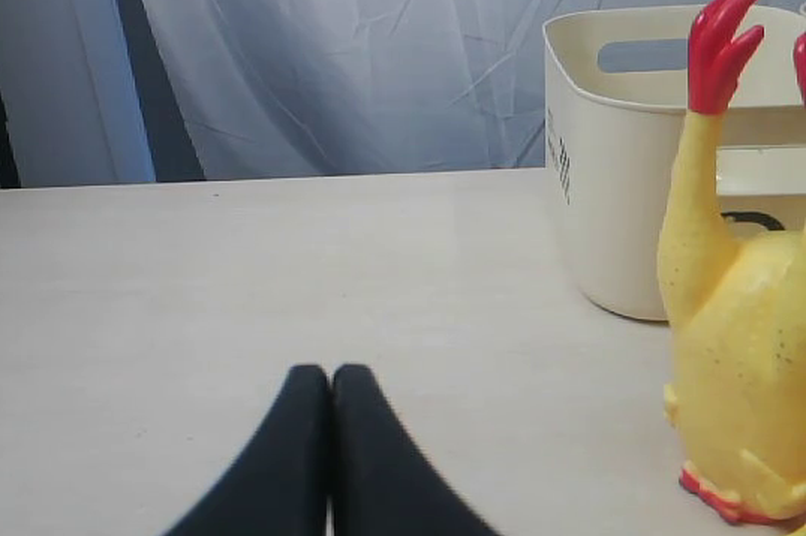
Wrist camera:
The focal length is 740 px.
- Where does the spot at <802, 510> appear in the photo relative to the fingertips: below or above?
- Below.
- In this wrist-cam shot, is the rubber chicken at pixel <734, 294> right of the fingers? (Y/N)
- Y.
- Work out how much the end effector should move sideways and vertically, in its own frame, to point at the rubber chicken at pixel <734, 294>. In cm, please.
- Right by 15.8 cm, down by 5.7 cm.
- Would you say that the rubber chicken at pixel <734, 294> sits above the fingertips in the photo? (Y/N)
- Y.
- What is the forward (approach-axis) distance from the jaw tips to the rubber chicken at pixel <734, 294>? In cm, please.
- 16.0 cm.
